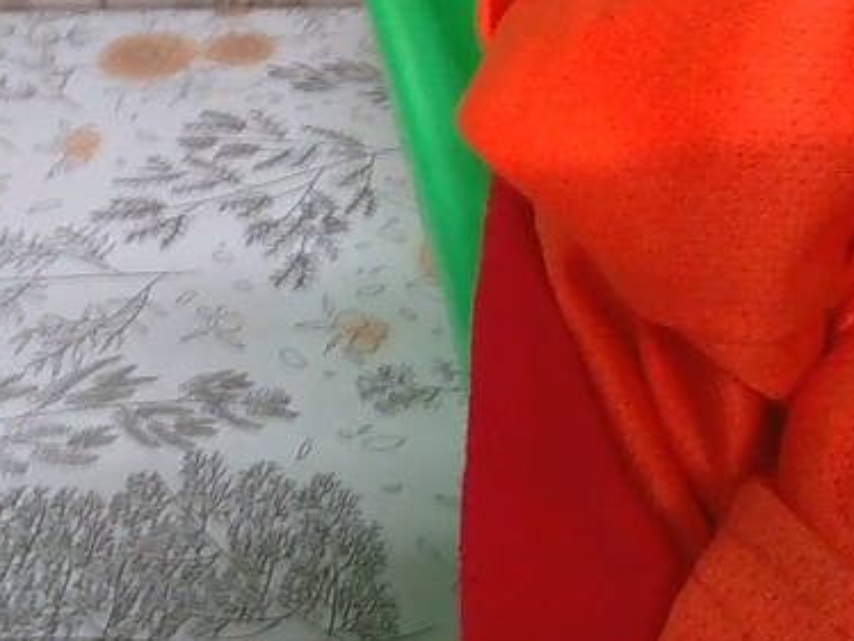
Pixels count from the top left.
Say the move that gets the fingers lined up with the orange t-shirt at (738, 21). A rough figure will do. Answer in a sentence.

Go 0.05 meters to the right and 0.06 meters up.

Along the approach direction, how far must the gripper still advance to reach the orange t-shirt at (738, 21)? A rough figure will do. Tell me briefly.

Around 0.03 meters forward.

